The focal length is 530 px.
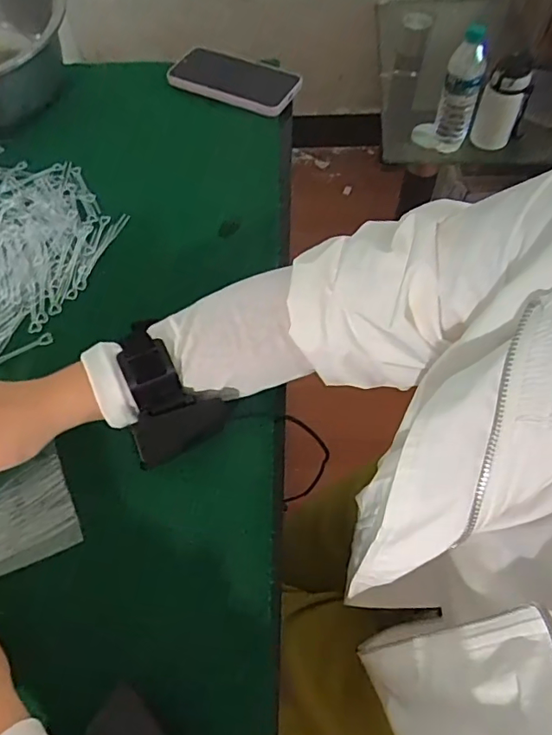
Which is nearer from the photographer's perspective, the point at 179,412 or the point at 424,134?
the point at 179,412

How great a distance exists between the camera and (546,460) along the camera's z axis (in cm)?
24.8

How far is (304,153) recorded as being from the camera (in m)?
1.62

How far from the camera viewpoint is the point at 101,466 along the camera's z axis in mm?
399

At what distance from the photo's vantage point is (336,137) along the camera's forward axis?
163.0 cm

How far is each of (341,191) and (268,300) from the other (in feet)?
4.09

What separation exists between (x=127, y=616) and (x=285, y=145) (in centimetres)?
56.5

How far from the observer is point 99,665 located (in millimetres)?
348

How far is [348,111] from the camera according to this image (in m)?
1.59

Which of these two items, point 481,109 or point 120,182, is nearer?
point 120,182

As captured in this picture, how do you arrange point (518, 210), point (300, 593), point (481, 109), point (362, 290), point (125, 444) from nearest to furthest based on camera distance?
point (518, 210) → point (362, 290) → point (125, 444) → point (300, 593) → point (481, 109)

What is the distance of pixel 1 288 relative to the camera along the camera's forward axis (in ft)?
1.62

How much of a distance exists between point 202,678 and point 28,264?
39.1 centimetres

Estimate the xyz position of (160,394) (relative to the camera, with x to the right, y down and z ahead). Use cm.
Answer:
(-8.4, 2.0, 38.4)

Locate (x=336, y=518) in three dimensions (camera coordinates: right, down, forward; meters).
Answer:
(0.066, 0.163, 0.572)

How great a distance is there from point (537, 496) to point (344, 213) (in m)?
1.35

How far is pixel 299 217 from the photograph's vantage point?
148.1 centimetres

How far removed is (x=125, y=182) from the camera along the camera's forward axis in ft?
2.46

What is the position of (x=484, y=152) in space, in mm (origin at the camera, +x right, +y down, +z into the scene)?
(404, -416, 1026)

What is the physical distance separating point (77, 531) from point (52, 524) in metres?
0.02

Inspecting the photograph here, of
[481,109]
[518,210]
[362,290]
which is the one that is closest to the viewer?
[518,210]
